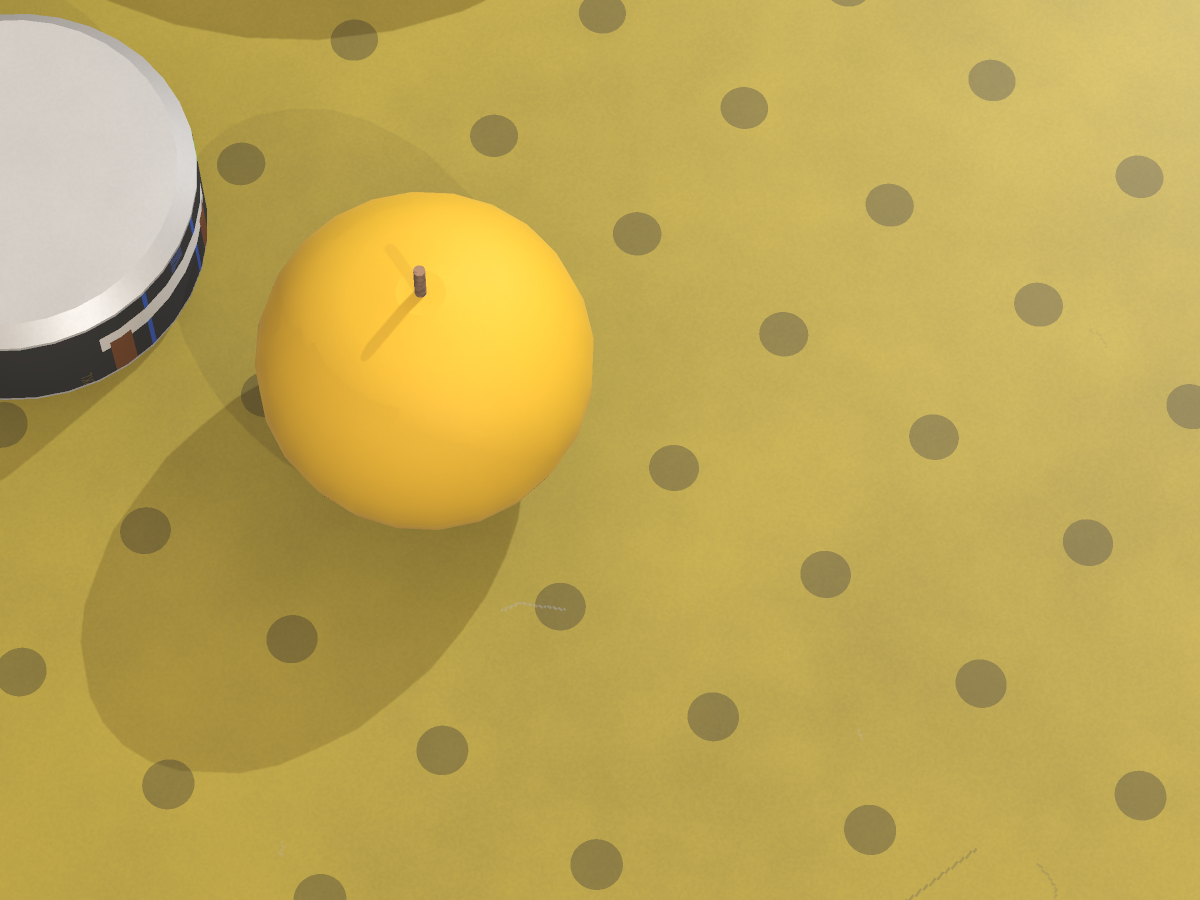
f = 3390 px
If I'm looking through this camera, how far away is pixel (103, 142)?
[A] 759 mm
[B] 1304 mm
A

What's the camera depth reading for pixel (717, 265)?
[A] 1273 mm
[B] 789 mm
B

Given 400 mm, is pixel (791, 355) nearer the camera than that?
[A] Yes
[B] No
B

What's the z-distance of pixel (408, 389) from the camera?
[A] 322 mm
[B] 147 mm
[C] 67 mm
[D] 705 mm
D

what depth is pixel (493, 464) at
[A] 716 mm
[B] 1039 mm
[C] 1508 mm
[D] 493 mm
A

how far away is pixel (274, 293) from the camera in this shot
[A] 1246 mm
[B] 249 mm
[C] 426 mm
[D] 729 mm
D

